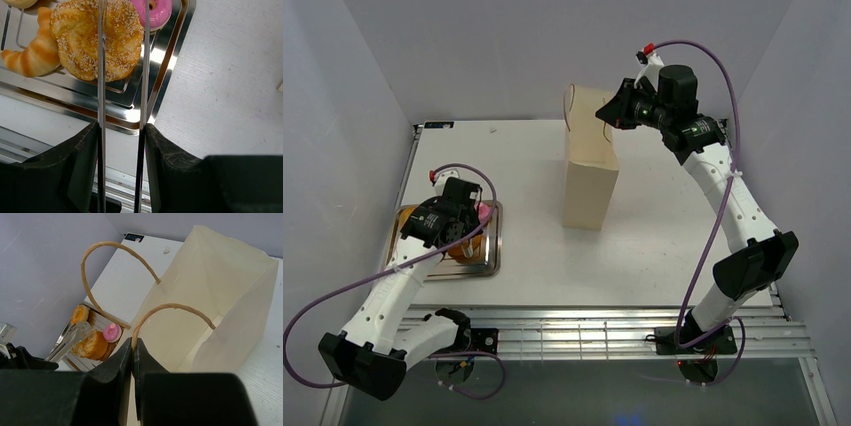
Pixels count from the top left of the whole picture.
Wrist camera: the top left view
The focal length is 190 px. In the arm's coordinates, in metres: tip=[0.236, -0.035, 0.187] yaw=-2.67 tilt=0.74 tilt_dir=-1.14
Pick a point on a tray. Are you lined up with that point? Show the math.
Tray: at (167, 81)
Spot straight below the gripper: (123, 100)
Error right in the picture: about 0.075 m
Error up in the picture: about 0.032 m
Picture right, in the arm's axes = (cos(yaw), sin(yaw)) = (cos(-2.67), sin(-2.67)) = (-0.891, -0.454)
Picture up, in the arm's axes = (-sin(yaw), cos(yaw)) = (0.454, -0.891)
Move = error right * picture right + error up * picture up = 0.075 * (-0.891, -0.454) + 0.032 * (0.454, -0.891) = (-0.052, -0.063) m
New position = tip + move = (0.236, -0.035) + (-0.052, -0.063) = (0.184, -0.098) m
Length of the move = sqrt((-0.052)^2 + (-0.063)^2) = 0.082 m
Lined up (within 0.02 m)? 0.082 >= 0.02, so no
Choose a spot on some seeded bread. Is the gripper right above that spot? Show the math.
Seeded bread: at (78, 38)
Spot straight below the gripper: (123, 100)
Error right in the picture: about -0.057 m
Error up in the picture: about 0.089 m
Picture right, in the arm's axes = (cos(yaw), sin(yaw)) = (cos(-2.67), sin(-2.67)) = (-0.891, -0.454)
Picture up, in the arm's axes = (-sin(yaw), cos(yaw)) = (0.454, -0.891)
Move = error right * picture right + error up * picture up = -0.057 * (-0.891, -0.454) + 0.089 * (0.454, -0.891) = (0.091, -0.053) m
New position = tip + move = (0.236, -0.035) + (0.091, -0.053) = (0.327, -0.088) m
Length of the move = sqrt(0.091^2 + (-0.053)^2) = 0.105 m
Lined up (within 0.02 m)? 0.105 >= 0.02, so no
